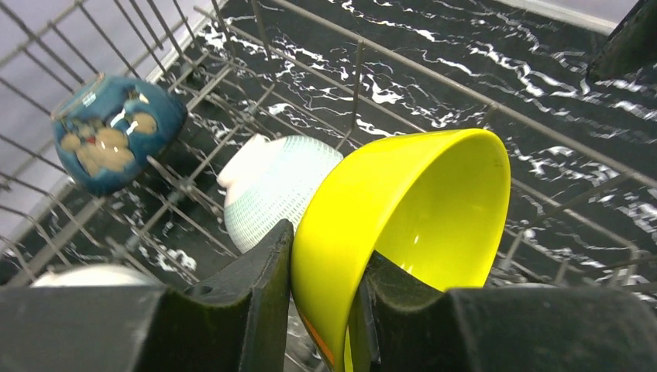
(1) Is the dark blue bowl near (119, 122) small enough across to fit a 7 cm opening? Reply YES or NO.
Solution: NO
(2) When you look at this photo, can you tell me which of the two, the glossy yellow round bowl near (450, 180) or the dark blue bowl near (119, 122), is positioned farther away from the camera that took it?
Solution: The dark blue bowl, it's more distant.
